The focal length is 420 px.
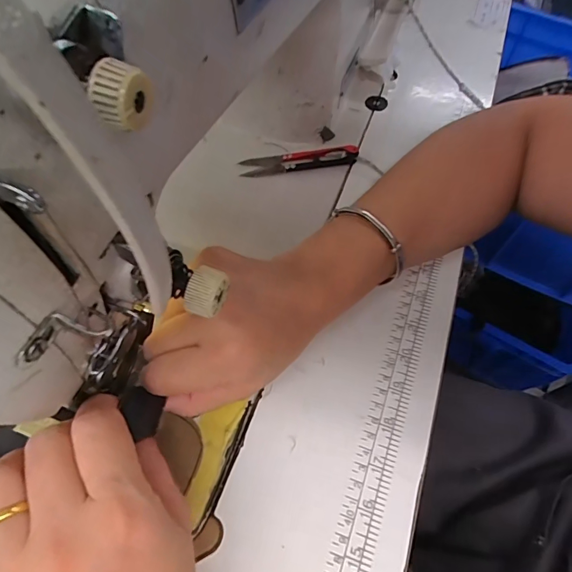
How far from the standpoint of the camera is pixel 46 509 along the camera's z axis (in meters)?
0.160

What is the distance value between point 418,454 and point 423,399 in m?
0.036

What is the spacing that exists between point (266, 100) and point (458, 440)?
14.78 inches

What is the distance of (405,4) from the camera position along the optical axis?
366mm

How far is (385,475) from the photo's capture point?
254mm

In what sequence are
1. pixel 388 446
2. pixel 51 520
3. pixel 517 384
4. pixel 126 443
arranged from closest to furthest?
pixel 51 520
pixel 126 443
pixel 388 446
pixel 517 384

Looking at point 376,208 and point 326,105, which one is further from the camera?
point 326,105

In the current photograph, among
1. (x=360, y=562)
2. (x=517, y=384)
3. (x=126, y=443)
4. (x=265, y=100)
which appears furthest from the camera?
(x=517, y=384)

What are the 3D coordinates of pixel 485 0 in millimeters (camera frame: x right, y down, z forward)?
(251, -359, 523)

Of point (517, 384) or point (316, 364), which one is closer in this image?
point (316, 364)

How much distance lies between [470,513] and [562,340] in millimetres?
610

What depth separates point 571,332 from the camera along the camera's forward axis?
82.2 cm

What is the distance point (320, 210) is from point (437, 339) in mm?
148

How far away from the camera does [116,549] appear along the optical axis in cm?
15.5

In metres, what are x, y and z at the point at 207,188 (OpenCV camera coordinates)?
(-0.069, -0.086, 0.366)

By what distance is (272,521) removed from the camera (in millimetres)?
241

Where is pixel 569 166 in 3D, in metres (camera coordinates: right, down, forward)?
(0.189, -0.080, 0.277)

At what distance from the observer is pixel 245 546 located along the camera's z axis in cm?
23.4

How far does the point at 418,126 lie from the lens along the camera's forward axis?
1.495 feet

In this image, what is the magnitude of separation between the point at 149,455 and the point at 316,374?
121 millimetres

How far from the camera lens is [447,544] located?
39.0 centimetres

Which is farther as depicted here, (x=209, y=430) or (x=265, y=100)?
(x=265, y=100)

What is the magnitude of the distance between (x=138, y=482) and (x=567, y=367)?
772 millimetres
